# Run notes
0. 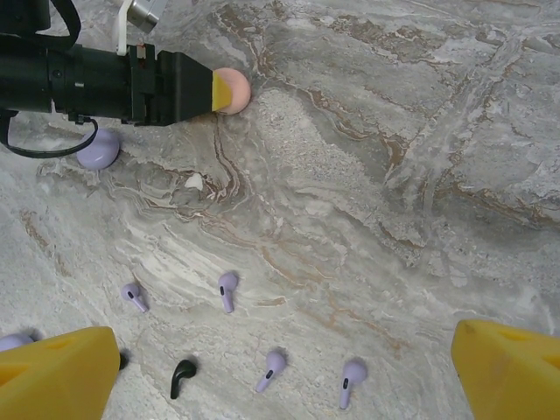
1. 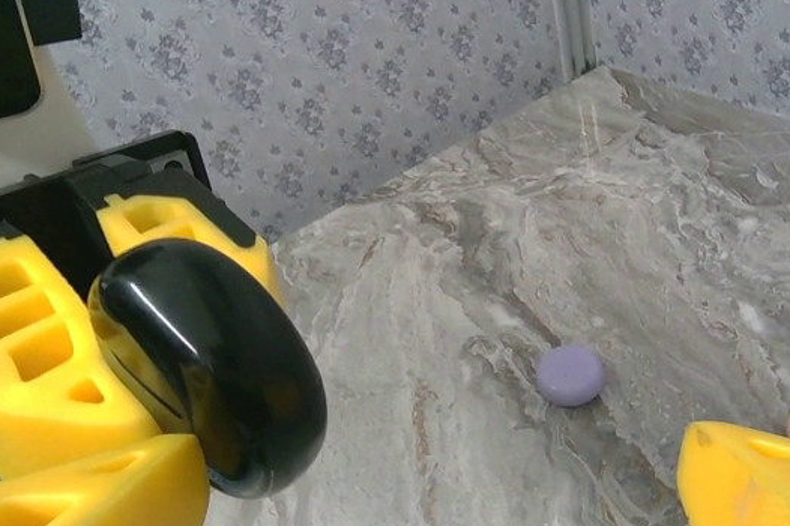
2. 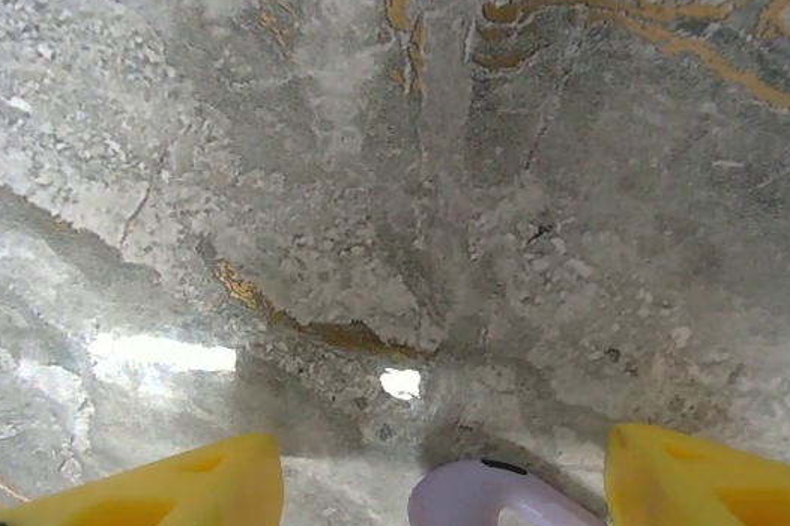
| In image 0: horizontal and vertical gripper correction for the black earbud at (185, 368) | 8.2 cm to the left; 17.0 cm down |
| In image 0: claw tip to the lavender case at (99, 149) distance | 36.7 cm |
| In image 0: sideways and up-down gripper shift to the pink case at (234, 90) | 5.1 cm to the left; 2.8 cm up |
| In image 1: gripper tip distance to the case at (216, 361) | 3.8 cm |
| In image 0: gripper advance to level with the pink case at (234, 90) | 30.6 cm |
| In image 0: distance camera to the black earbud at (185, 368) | 28.2 cm |
